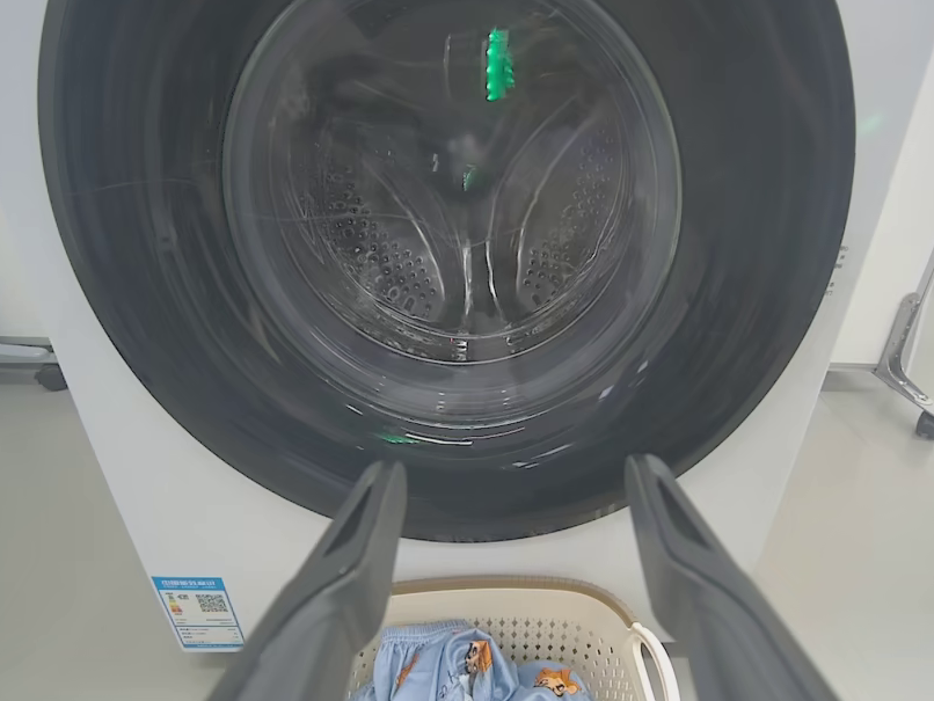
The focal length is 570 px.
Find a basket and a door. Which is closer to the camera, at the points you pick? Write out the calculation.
Basket: at (619, 641), depth ≈ 49.0 cm
Door: at (746, 258), depth ≈ 37.0 cm
Depths: 37.0 < 49.0
Answer: door
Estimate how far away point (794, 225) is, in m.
0.350
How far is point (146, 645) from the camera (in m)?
0.560
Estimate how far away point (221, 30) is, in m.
0.299
